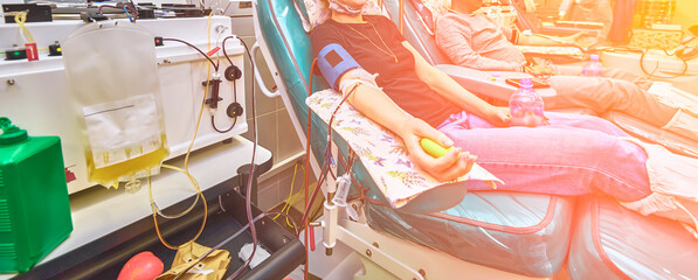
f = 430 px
the plastic bottle at (526,106) ↔ the surface at (565,6) distance (metres):
1.43
the blood pressure cuff/the gray shirt farther from lens:
gray shirt
depth of the armrest pad at (488,82) (metres):
1.45
